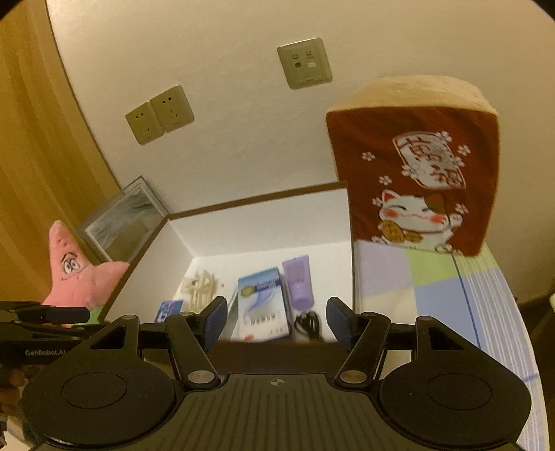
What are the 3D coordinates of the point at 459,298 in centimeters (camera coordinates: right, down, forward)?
(24.3, 7.7, 27.8)

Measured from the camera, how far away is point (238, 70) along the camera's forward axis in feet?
1.38

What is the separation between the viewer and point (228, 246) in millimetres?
488

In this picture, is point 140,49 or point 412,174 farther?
point 140,49

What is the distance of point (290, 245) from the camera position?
45.8 cm

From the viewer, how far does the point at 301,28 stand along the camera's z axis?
351 mm

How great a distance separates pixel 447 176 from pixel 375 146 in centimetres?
10.1

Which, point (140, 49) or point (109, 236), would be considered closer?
point (140, 49)

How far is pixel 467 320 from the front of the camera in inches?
9.94

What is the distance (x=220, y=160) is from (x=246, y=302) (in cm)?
34.2

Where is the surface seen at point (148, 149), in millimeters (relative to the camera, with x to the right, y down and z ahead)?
(-311, -221, 545)

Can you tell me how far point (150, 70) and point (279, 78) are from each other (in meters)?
0.28

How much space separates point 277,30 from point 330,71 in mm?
127

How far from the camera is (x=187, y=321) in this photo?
0.09 metres

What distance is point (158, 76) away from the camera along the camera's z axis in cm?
43.1

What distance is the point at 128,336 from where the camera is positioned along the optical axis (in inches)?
2.76

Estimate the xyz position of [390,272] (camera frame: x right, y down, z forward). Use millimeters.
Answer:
(167, 46, 355)

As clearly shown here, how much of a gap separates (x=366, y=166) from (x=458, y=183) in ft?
0.42

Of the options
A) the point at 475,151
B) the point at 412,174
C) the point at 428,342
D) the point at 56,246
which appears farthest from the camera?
the point at 56,246

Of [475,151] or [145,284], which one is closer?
[475,151]

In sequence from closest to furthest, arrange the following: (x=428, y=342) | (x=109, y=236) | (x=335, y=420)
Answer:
(x=335, y=420) → (x=428, y=342) → (x=109, y=236)

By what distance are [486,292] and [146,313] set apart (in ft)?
1.72

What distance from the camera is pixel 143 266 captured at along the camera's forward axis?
40.0 centimetres
